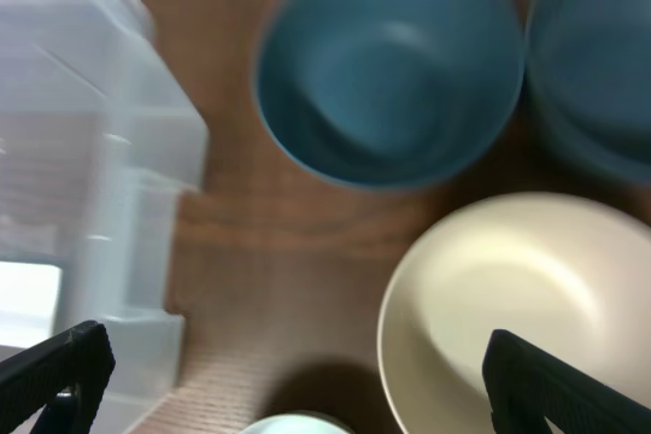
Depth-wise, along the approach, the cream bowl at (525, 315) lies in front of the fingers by 13.9 centimeters.
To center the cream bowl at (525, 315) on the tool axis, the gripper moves 15.6 centimeters to the right and 9.8 centimeters down.
